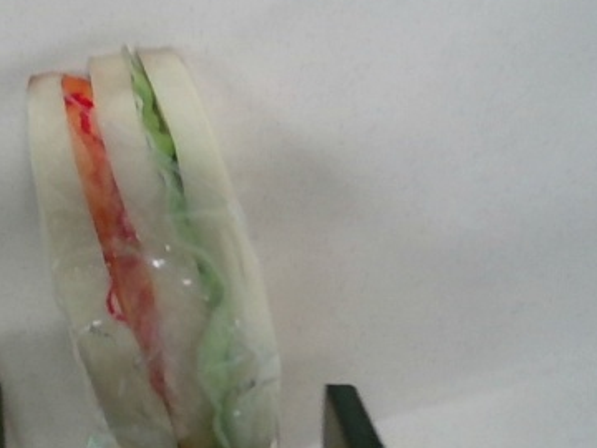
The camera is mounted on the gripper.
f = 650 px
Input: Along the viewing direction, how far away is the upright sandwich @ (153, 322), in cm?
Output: about 14.6 cm
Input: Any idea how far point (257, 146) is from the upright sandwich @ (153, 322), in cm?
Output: about 7.8 cm
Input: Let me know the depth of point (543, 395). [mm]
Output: about 240 mm
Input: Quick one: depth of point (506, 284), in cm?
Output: about 22.6 cm
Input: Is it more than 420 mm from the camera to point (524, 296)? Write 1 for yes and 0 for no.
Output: 0
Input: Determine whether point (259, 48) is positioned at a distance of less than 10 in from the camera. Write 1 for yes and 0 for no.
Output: 1
